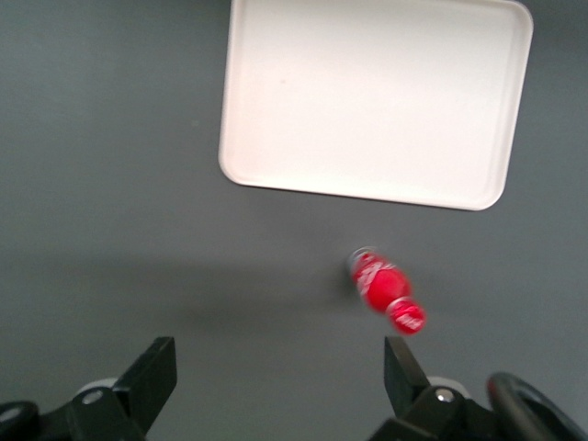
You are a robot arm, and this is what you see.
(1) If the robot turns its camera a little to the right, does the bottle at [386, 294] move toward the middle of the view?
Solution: yes
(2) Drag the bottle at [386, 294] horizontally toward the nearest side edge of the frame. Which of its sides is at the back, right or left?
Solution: left
